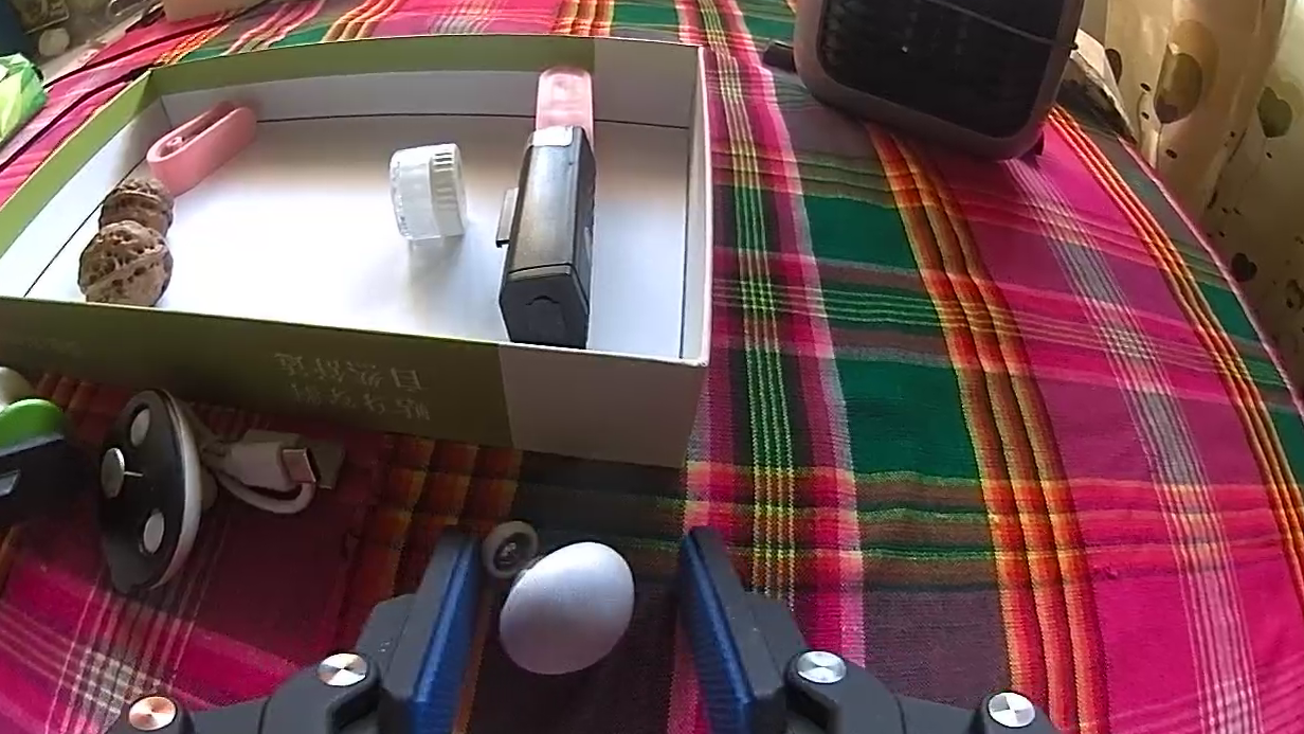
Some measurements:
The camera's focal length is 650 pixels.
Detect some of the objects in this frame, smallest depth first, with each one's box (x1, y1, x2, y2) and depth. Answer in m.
- white egg-shaped object: [499, 542, 634, 675], 0.103 m
- black and white disc: [97, 390, 203, 596], 0.116 m
- black plastic device: [500, 126, 596, 348], 0.144 m
- white plastic cap: [390, 143, 466, 240], 0.169 m
- pink plastic object: [535, 68, 594, 137], 0.195 m
- pink plastic object: [146, 102, 257, 196], 0.207 m

